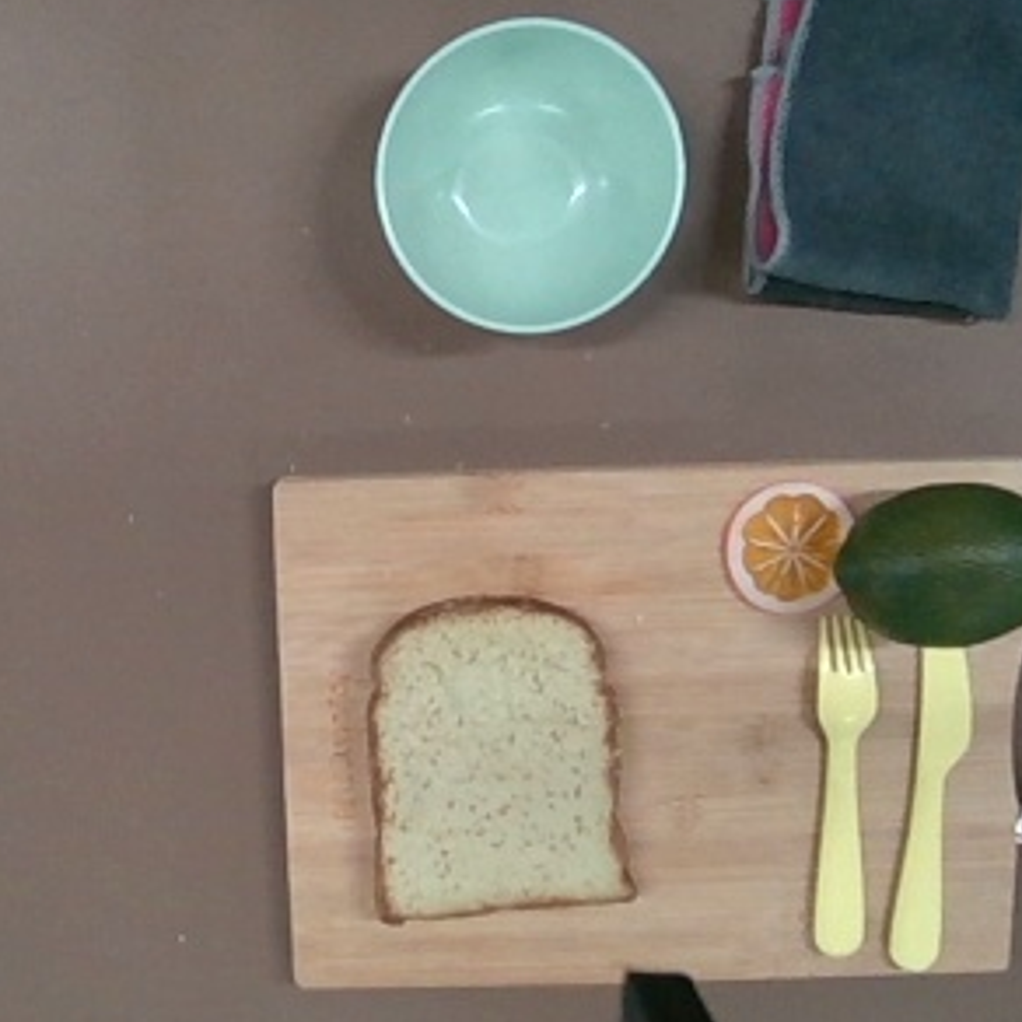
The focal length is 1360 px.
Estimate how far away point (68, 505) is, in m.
0.605
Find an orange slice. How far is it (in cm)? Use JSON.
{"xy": [785, 530], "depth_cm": 58.0}
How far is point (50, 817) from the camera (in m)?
0.628
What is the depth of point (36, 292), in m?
0.591
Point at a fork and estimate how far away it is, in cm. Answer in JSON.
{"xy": [848, 698], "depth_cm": 58.5}
